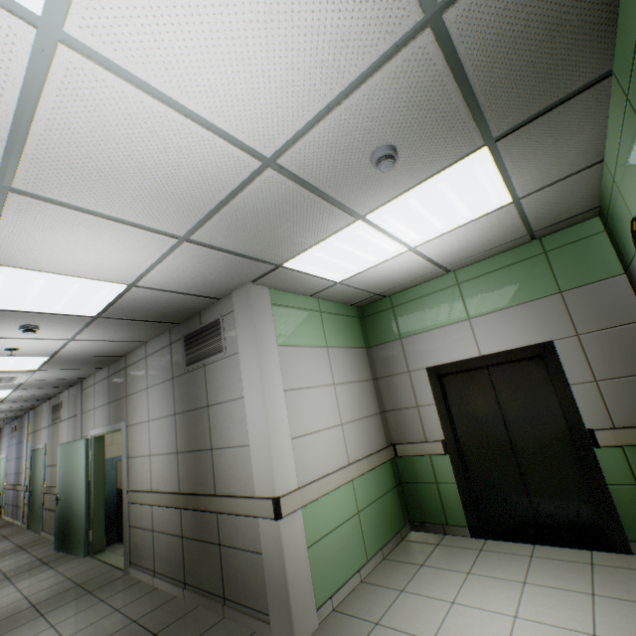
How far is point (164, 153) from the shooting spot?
167 centimetres

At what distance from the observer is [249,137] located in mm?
1668

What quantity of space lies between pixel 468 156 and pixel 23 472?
14329 millimetres

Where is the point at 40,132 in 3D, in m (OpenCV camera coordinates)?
(-1.26, -0.84, 1.44)

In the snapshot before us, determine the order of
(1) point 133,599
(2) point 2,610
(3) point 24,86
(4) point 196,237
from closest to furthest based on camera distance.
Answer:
(3) point 24,86 → (4) point 196,237 → (1) point 133,599 → (2) point 2,610

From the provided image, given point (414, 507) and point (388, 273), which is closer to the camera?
point (388, 273)

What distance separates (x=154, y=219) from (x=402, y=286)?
3381 mm

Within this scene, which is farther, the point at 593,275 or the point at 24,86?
the point at 593,275

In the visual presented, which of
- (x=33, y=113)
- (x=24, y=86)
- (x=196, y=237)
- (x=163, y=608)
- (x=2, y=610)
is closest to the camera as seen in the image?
(x=24, y=86)

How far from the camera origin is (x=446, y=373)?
434 centimetres

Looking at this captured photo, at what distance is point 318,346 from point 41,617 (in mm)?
4774

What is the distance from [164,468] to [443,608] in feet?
11.8

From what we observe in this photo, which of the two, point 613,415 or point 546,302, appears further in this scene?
point 546,302

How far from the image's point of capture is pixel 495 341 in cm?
396

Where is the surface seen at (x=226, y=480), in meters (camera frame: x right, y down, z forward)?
(-1.00, 1.77, 3.46)

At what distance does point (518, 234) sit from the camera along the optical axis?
351cm

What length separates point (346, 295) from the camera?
4.52m

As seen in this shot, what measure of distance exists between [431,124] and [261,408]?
2695 mm

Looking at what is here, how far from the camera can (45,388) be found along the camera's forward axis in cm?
699

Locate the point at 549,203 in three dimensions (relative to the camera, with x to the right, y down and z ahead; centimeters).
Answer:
(215, -107, 295)

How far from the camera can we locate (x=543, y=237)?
3725 millimetres

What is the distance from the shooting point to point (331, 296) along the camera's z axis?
4.45m

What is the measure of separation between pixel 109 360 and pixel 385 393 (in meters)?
4.80
